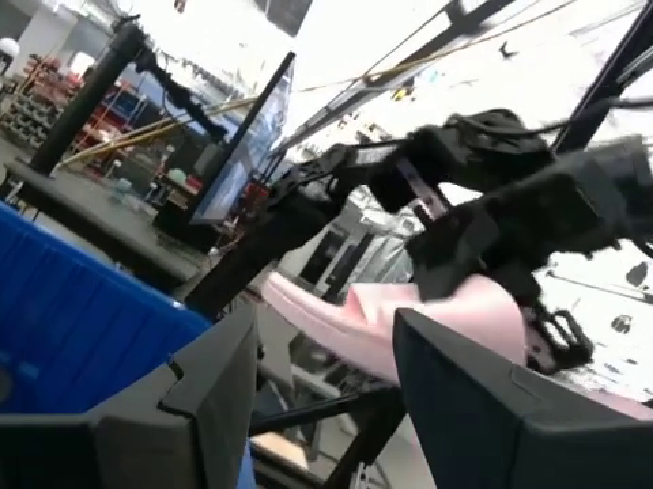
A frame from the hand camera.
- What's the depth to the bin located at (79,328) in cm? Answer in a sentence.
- Its depth is about 48.3 centimeters.
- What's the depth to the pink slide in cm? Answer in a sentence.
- Its depth is about 24.6 centimeters.
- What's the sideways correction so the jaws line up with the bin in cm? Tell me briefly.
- About 24.0 centimeters to the left, I think.
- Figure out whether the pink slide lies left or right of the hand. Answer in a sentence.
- For the pink slide, it's right.
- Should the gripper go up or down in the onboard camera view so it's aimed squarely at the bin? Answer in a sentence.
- It has to go down to point at the bin.
